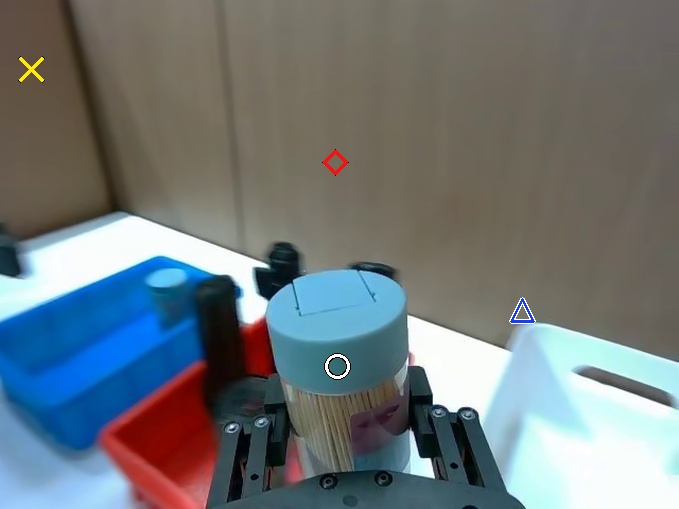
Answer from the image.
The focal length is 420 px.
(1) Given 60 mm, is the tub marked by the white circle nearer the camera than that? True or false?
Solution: false
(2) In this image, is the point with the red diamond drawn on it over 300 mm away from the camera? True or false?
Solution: true
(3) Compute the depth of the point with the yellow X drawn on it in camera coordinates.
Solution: ~741 mm
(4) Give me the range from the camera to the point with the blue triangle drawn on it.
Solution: ~514 mm
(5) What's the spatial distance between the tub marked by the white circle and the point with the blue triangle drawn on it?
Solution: ~459 mm
